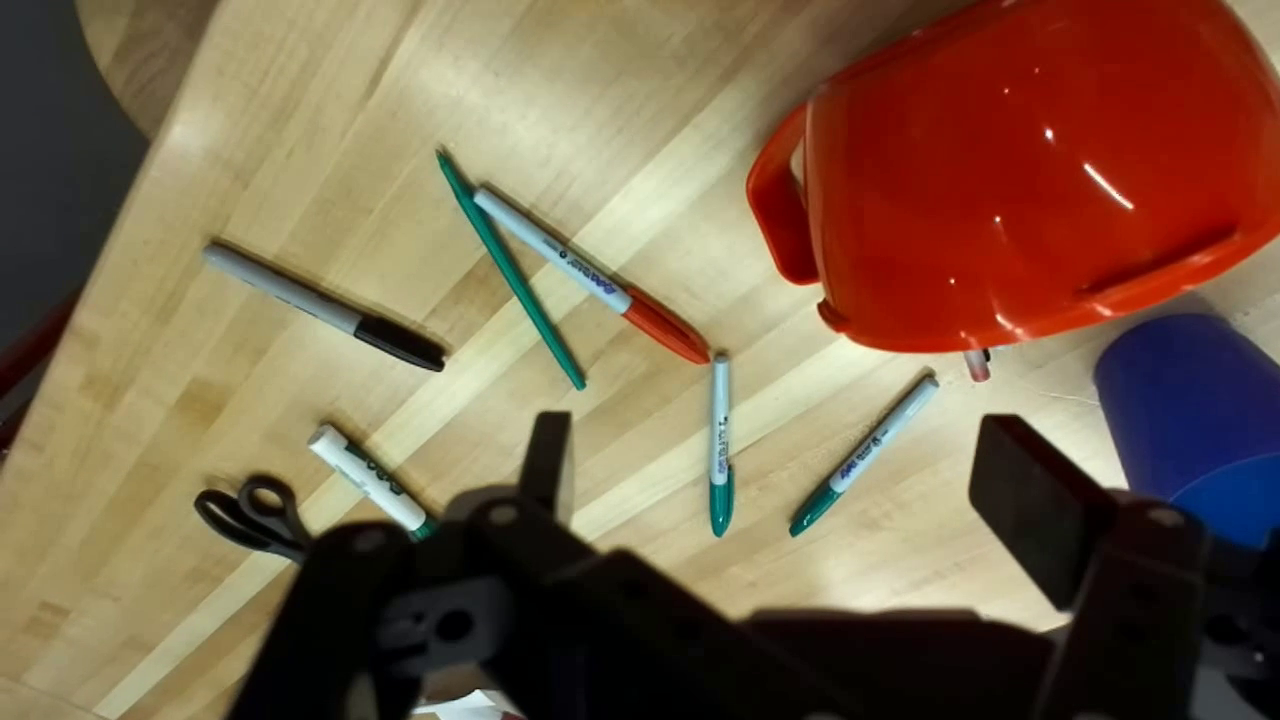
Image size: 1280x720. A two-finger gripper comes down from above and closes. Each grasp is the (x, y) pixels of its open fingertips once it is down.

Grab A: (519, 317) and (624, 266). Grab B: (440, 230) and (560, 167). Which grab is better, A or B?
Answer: A

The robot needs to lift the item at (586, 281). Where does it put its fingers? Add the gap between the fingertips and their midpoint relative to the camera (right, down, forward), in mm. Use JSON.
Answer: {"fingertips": [[506, 307], [625, 257]], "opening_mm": 73, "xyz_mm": [-39, -39, 371]}

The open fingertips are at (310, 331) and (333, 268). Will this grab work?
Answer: Yes

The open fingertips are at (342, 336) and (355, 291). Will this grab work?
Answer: Yes

